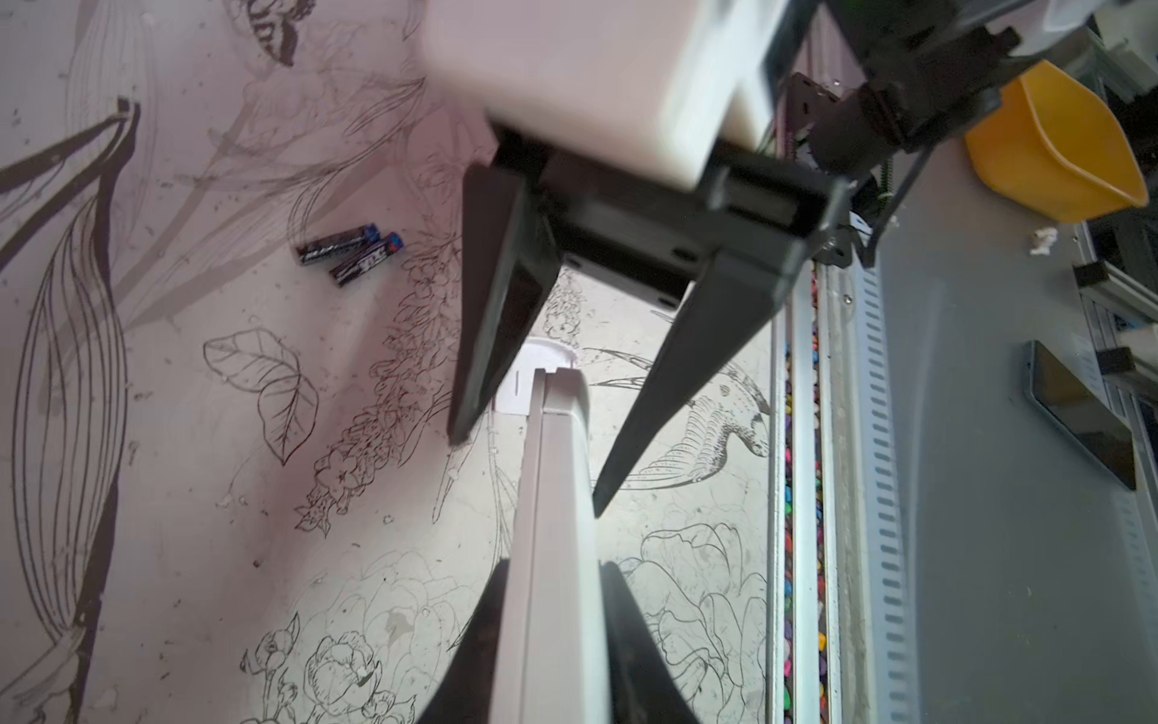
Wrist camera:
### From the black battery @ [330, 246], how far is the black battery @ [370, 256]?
Measured point to point, the black battery @ [330, 246] and the black battery @ [370, 256] are 0.020 m apart.

